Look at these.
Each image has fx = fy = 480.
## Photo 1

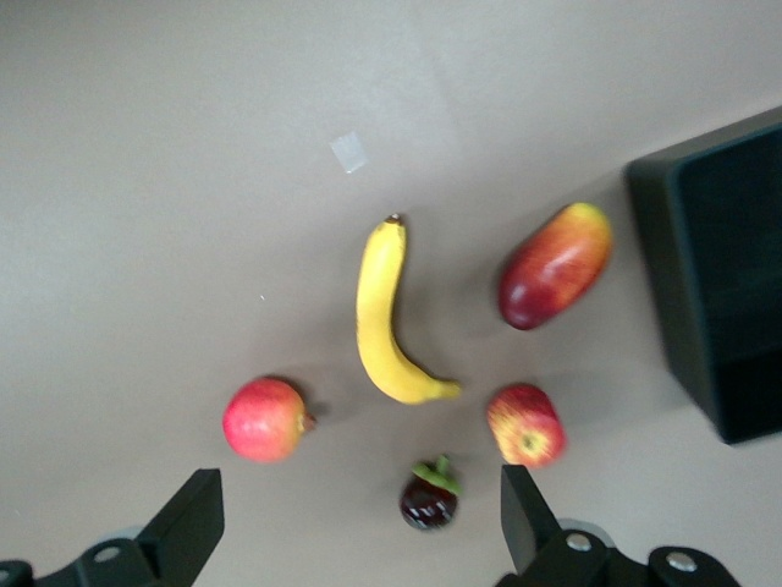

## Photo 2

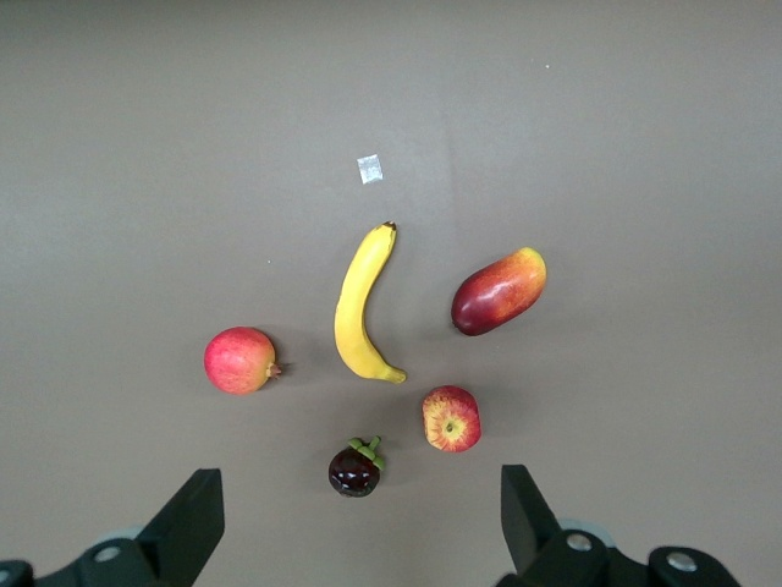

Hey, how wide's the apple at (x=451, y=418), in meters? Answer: 0.064 m wide.
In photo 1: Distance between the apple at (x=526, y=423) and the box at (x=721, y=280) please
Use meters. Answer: Around 0.228 m, point to point.
